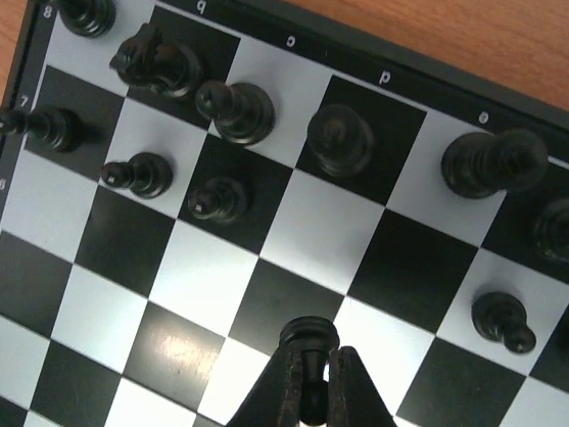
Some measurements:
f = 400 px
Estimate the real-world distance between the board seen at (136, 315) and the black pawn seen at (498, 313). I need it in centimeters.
about 12.1 centimeters
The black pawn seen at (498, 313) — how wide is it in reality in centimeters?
about 1.4 centimeters
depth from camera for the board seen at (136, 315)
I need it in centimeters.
about 14.4 centimeters
